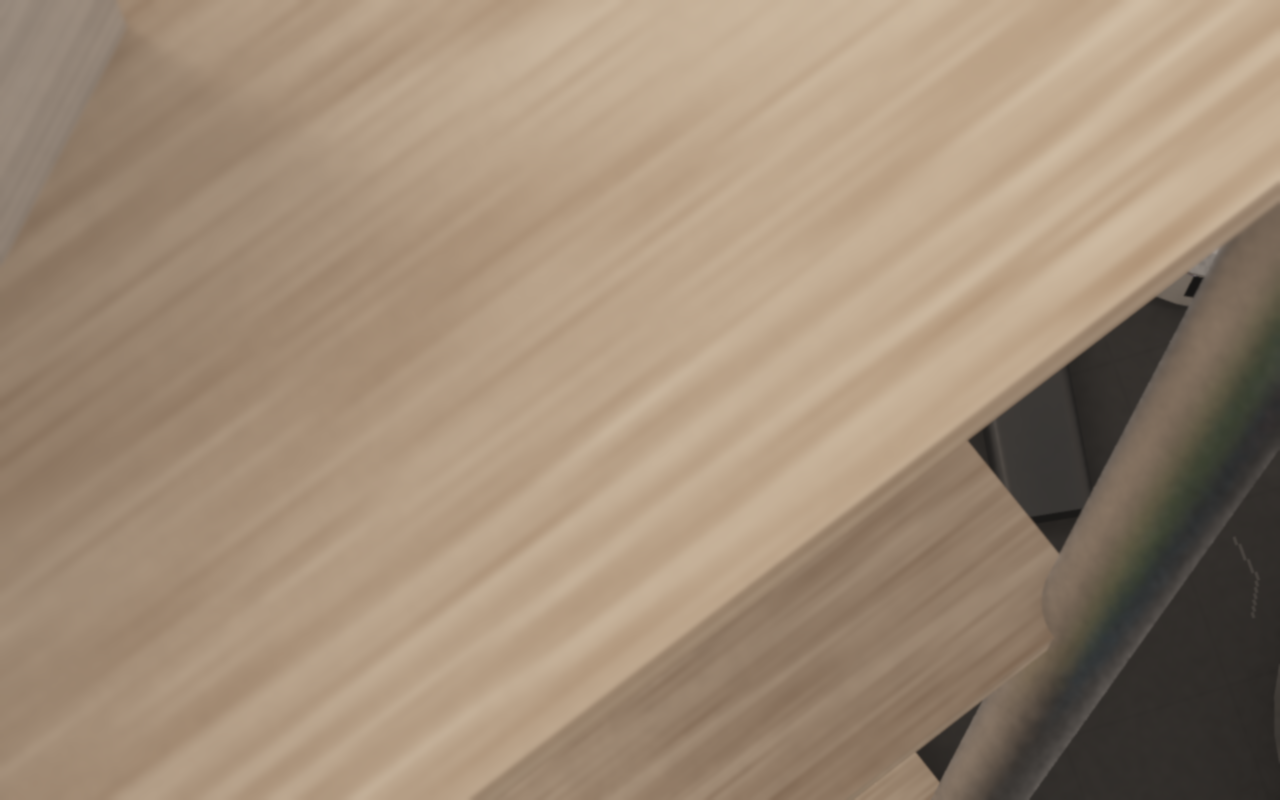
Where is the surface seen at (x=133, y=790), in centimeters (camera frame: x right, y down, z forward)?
(-4.1, 3.2, 32.6)

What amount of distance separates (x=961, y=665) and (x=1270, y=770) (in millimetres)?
288

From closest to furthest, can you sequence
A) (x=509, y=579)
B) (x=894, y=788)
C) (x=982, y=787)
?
(x=509, y=579), (x=982, y=787), (x=894, y=788)

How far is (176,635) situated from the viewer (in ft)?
1.078

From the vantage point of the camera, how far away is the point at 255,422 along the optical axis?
0.332 metres

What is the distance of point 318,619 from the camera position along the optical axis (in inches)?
12.94

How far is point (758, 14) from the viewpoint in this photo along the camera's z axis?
0.340 m

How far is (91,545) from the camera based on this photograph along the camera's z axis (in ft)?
1.083

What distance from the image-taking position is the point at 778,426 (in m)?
0.332

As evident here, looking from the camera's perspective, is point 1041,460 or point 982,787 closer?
point 982,787

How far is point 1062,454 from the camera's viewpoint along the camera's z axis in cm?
86.9

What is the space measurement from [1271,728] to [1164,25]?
0.543 metres

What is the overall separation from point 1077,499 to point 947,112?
1.755 ft

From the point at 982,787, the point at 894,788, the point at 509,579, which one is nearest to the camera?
the point at 509,579

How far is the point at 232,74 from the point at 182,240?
0.59 inches

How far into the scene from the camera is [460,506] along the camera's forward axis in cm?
33.1

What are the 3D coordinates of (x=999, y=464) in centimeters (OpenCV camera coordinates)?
(7.7, 1.4, 86.9)

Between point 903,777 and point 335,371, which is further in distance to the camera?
point 903,777

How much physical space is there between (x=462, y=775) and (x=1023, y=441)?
1.813 ft

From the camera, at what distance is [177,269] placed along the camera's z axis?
33.5cm

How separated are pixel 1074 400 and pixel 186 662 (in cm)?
56.1

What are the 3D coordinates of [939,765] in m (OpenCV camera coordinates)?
(0.064, 0.078, 0.864)

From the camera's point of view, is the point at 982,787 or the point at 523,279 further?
the point at 982,787
